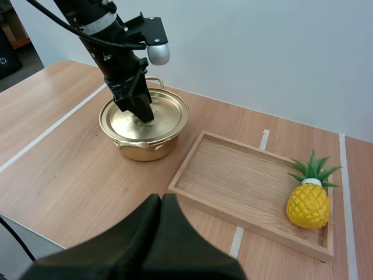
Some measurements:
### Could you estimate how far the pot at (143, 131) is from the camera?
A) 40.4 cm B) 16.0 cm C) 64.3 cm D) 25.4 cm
A) 40.4 cm

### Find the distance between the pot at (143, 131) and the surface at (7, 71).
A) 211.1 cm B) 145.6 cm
A) 211.1 cm

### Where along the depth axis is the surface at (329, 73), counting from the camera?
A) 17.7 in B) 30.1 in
A) 17.7 in

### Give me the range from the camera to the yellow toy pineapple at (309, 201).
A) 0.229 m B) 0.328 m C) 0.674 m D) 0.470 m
B) 0.328 m

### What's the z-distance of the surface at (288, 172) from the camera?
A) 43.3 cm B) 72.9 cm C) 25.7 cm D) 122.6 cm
A) 43.3 cm

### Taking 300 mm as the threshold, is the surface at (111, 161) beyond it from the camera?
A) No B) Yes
B) Yes

